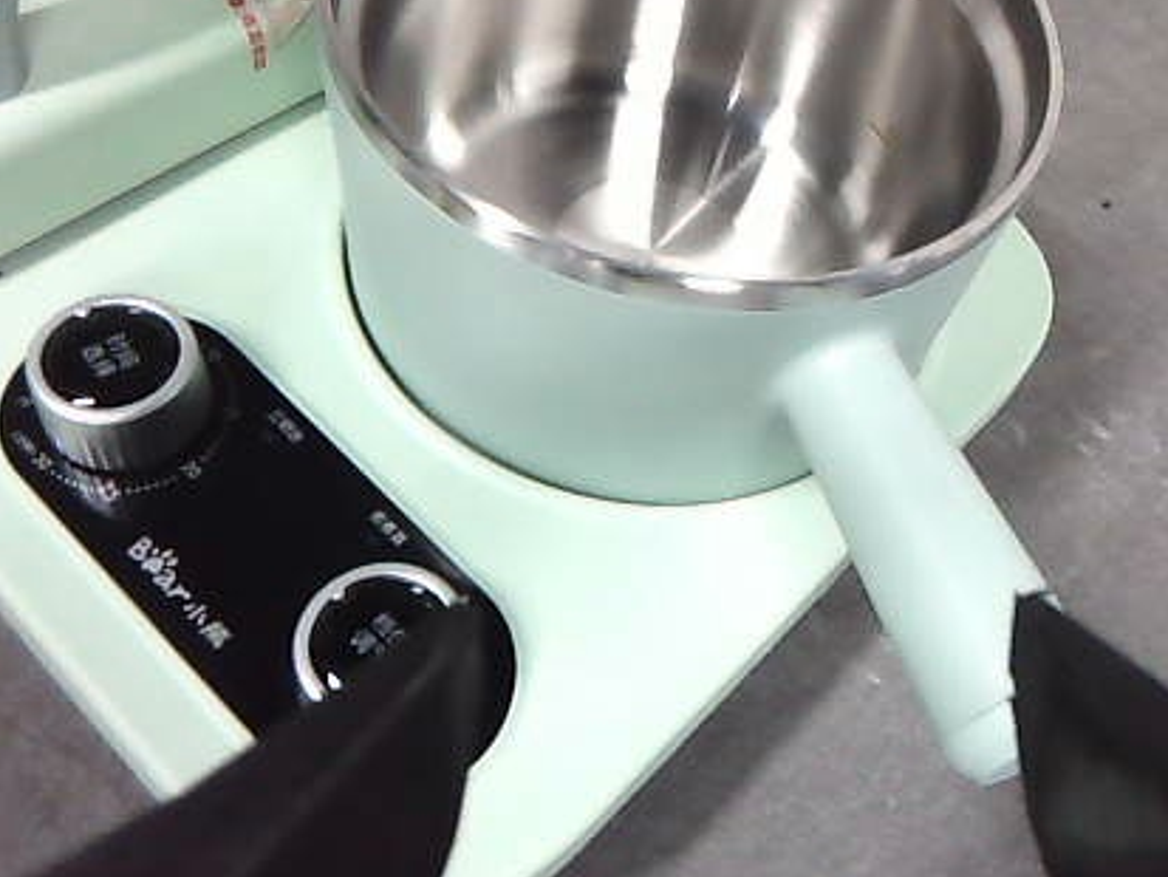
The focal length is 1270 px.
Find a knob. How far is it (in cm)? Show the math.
Position in the image: (114, 369)
Edge pixels: (90, 301), (149, 466)
Size in pixels = sqrt((149 - 90)^2 + (466 - 301)^2) = 175 px
True size ≈ 3.7 cm
Depth = focal length * true size / size in pixels = 1270 * 3.7 / 175 = 26.9 cm
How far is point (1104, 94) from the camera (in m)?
0.49
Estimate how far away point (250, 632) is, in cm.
25.8
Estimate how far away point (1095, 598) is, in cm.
36.6
